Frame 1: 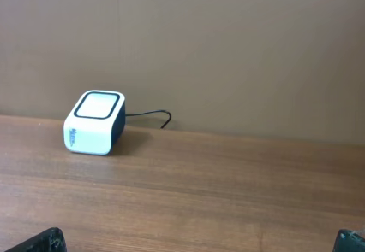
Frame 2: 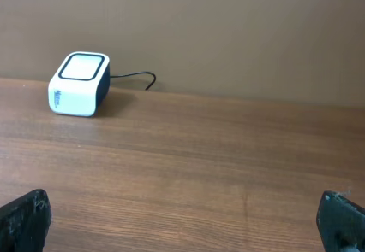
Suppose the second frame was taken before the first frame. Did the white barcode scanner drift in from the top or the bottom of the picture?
the top

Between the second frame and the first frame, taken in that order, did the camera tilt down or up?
up

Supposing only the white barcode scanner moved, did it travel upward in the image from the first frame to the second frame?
yes

